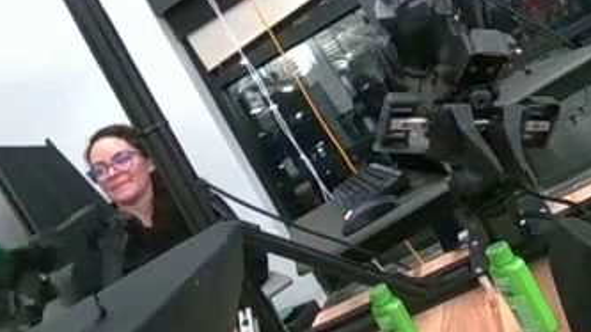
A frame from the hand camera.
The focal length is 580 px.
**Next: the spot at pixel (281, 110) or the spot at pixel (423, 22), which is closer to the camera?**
the spot at pixel (423, 22)

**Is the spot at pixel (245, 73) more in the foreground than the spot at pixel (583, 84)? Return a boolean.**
false

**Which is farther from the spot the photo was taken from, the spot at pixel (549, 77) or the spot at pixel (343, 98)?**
the spot at pixel (343, 98)

